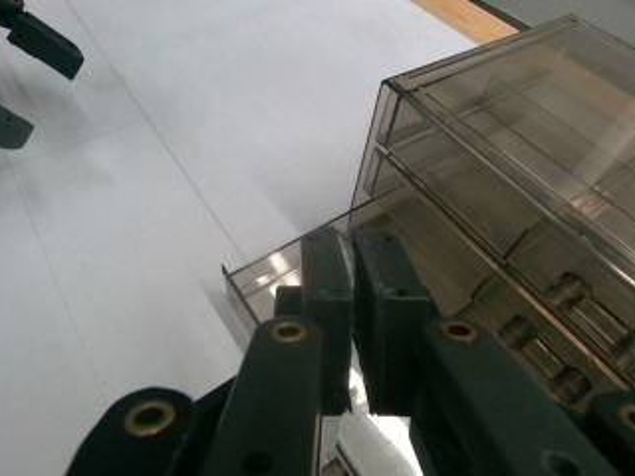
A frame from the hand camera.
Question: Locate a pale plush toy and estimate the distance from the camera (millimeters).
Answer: I can't spot any pale plush toy.

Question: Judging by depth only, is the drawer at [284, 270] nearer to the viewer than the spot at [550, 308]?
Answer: no

